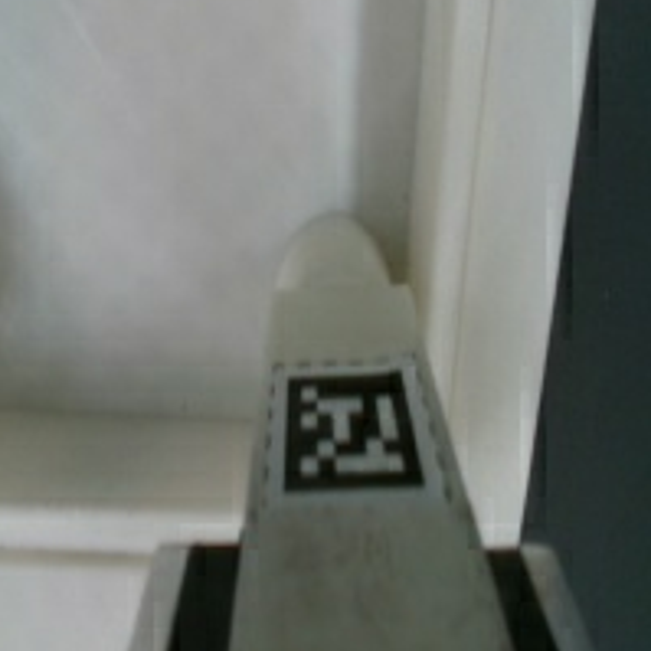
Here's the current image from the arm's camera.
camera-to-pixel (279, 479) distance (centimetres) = 7.1
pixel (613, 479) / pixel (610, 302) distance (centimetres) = 3.4
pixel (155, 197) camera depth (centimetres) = 13.2
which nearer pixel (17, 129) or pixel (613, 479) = pixel (17, 129)
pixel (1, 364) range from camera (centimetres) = 14.0
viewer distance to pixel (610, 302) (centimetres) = 14.7
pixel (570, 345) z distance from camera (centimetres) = 14.9
